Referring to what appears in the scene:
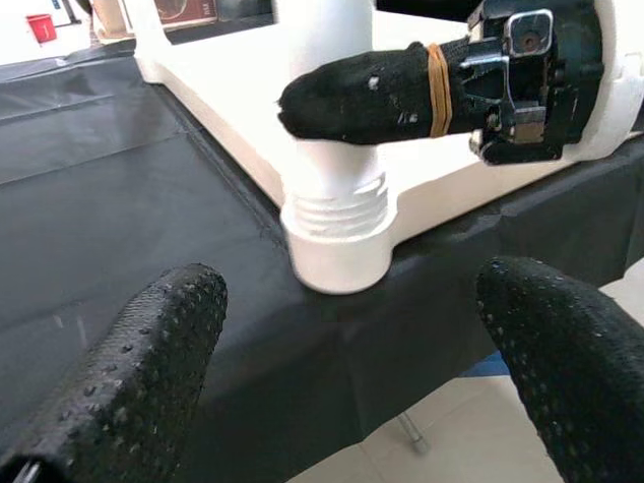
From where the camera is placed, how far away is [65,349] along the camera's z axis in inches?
6.79

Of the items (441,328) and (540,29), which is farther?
(441,328)

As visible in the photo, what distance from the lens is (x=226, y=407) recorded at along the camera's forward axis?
0.539 ft

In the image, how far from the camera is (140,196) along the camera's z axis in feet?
0.902

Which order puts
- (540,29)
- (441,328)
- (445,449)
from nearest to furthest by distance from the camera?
(540,29)
(441,328)
(445,449)

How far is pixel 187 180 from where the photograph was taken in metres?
0.288

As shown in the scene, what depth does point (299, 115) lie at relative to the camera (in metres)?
0.130

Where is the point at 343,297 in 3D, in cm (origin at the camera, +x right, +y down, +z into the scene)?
(1.0, 2.5, 18.4)

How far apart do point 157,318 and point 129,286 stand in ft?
0.484

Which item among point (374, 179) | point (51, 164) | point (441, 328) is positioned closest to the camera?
point (374, 179)

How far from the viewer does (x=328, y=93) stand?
0.404ft

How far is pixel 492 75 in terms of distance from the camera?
119mm

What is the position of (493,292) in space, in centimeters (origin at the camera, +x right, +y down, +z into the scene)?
(3.9, 1.1, 9.2)

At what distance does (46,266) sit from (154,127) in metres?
0.200

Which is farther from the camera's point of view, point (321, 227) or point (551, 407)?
point (321, 227)

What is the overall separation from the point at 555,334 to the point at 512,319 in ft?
0.040

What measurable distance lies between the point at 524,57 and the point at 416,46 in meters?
0.031

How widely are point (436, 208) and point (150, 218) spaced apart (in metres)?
0.169

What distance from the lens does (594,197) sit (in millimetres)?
227

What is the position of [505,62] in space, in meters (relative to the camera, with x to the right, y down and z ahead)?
(0.053, -0.052, 0.117)

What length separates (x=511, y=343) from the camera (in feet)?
0.278

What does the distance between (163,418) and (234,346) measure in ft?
0.350

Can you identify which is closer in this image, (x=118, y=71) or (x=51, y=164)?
(x=51, y=164)
